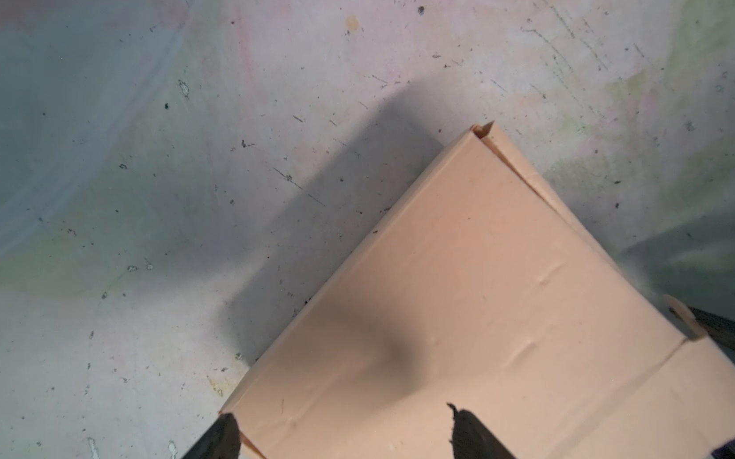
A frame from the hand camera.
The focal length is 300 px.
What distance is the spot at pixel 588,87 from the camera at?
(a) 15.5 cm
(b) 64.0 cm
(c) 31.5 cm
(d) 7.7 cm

(a) 15.5 cm

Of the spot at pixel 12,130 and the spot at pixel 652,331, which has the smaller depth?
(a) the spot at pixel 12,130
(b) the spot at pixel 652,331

(b) the spot at pixel 652,331

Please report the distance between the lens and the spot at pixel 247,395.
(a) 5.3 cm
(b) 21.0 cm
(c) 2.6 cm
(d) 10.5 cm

(d) 10.5 cm

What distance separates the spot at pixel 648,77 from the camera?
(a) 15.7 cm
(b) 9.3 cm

(a) 15.7 cm

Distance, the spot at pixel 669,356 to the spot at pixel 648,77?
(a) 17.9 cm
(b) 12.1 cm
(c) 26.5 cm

(b) 12.1 cm

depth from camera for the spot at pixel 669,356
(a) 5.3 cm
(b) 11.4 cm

(b) 11.4 cm

